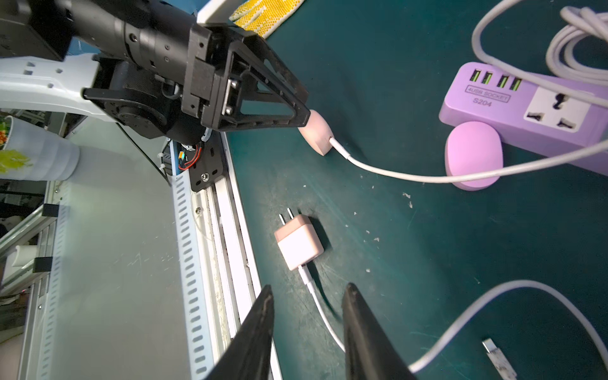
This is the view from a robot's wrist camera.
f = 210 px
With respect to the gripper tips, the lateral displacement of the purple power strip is 19.8cm to the right.
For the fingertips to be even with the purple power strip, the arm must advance 11.6cm.
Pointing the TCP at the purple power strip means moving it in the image up.
